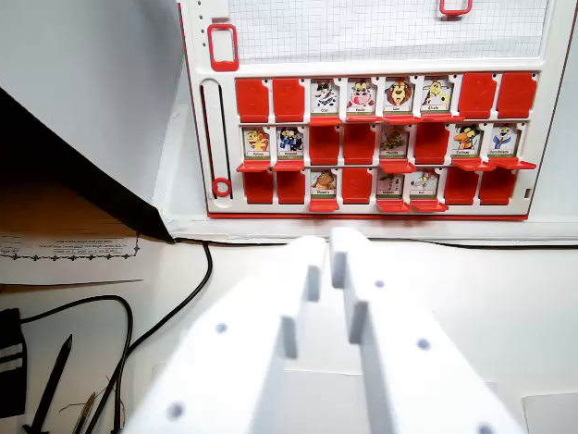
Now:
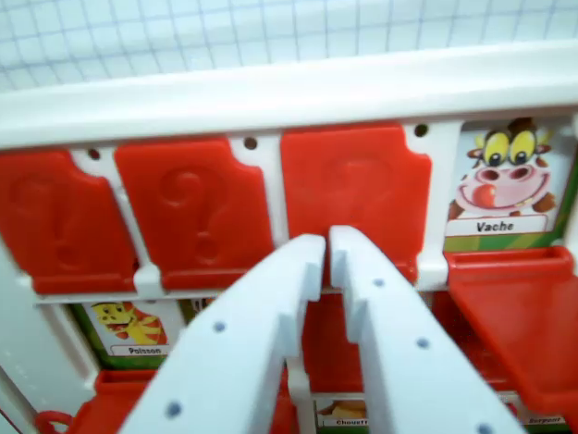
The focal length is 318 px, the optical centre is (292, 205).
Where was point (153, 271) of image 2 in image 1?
[273, 114]
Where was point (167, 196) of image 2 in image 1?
[282, 92]
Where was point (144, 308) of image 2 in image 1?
[266, 130]
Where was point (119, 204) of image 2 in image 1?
[269, 95]
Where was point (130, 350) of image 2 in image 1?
[253, 153]
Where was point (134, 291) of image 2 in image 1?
[267, 121]
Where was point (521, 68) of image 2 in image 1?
[359, 66]
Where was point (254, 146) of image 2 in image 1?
[304, 81]
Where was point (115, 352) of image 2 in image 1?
[248, 154]
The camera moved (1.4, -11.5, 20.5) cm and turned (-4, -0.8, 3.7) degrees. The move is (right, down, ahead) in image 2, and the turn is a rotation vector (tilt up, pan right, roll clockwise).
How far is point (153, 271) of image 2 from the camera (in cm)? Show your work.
In image 1: (273, 114)
Lens distortion: small
Without the rotation = (273, 114) rotated by (4, 0.8, -3.7) degrees = (270, 91)
Disparity in y = 91 - 271 = -180 px
Pixels from centre = 91 - 205 = -114 px
Depth = (focal length · move down - pixels from centre · move ahead) / disparity = (318 · (-11.5) - (-114) · 20.5) / (-180) = (-3657 - (-2337)) / (-180) = -1320 / (-180) = 7.3 cm
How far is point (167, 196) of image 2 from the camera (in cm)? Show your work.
In image 1: (282, 92)
Lens distortion: small
Without the rotation = (282, 92) rotated by (4, 0.8, -3.7) degrees = (278, 67)
Disparity in y = 67 - 196 = -129 px
Pixels from centre = 67 - 205 = -138 px
Depth = (focal length · move down - pixels from centre · move ahead) / disparity = (318 · (-11.5) - (-138) · 20.5) / (-129) = (-3657 - (-2829)) / (-129) = -828 / (-129) = 6.4 cm
